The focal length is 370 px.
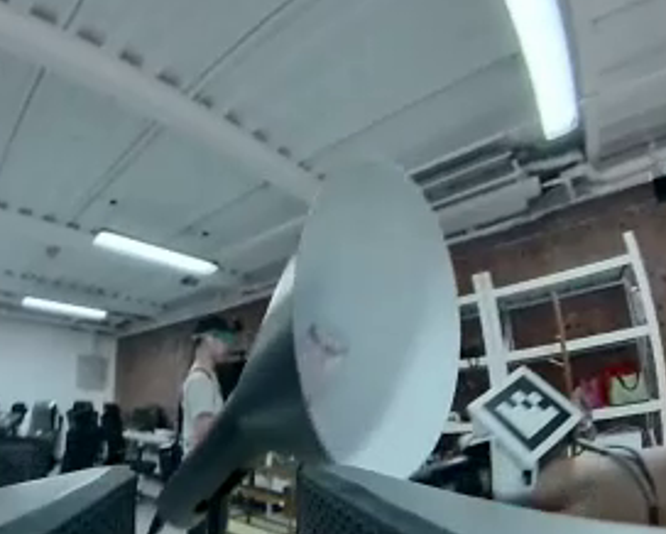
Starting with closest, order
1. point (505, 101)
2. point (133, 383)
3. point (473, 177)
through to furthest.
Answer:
1. point (505, 101)
2. point (473, 177)
3. point (133, 383)

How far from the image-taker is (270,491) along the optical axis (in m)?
3.132

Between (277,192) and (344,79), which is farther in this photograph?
(277,192)

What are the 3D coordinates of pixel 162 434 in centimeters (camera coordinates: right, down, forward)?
(-211.9, 223.2, 418.6)

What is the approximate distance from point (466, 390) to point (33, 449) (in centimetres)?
306.0

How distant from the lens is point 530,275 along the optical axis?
3043 millimetres

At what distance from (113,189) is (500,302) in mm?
3034

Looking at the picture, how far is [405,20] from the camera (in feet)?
5.614

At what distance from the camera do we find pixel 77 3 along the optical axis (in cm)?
118.5

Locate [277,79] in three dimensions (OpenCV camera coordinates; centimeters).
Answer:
(-25.6, -103.0, 192.5)

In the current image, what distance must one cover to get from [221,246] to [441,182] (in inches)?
88.90

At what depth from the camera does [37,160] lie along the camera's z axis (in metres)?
2.001

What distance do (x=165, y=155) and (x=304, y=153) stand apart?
974mm

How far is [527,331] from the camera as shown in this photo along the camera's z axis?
9.669 feet

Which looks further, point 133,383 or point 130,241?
point 133,383

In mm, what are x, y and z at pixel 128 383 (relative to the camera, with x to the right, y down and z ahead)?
(-2703, 1611, 4334)

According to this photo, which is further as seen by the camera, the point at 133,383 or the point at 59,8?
the point at 133,383

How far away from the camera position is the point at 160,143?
218.6cm

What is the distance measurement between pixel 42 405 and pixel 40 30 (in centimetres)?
376.2

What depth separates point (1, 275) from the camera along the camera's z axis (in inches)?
137.63

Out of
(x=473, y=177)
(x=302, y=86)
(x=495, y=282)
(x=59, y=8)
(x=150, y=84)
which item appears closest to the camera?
(x=59, y=8)

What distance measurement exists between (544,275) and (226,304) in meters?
3.516

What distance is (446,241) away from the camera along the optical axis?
11.113ft
